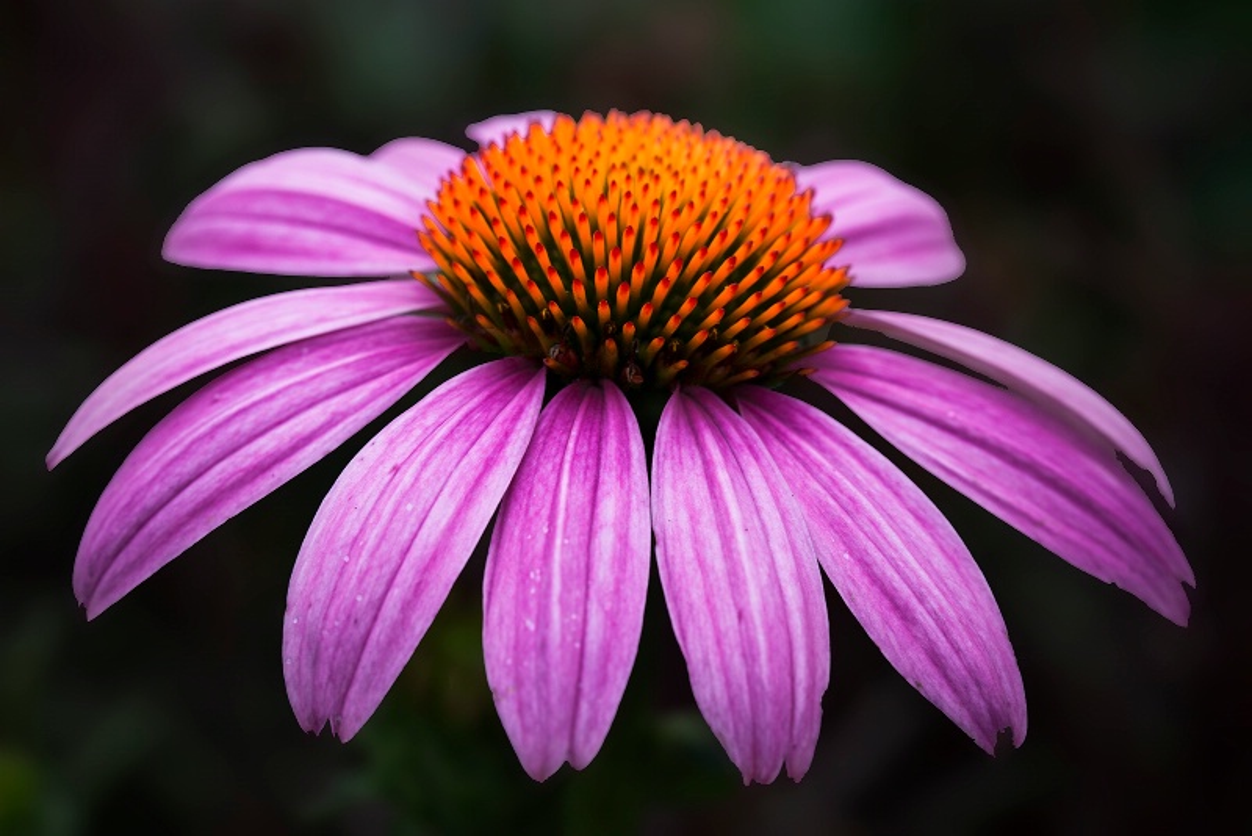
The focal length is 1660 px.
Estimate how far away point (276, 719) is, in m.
0.179
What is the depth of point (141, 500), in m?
0.118
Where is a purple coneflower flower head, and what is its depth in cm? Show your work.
Pixel: (565, 434)
Edge pixels: (127, 363), (1168, 497)
Span in the image = sqrt((1168 - 127)^2 + (497 - 363)^2) = 1050 px
Real span ≈ 8.0 cm
Depth = focal length * real span / span in the image = 1660 * 8.0 / 1050 = 12.6 cm
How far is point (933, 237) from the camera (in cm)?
16.6
